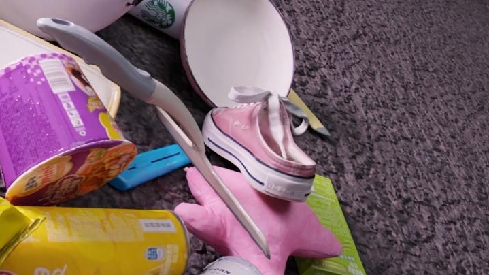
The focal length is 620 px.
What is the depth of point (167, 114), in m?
0.525
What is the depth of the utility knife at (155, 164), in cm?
68.0
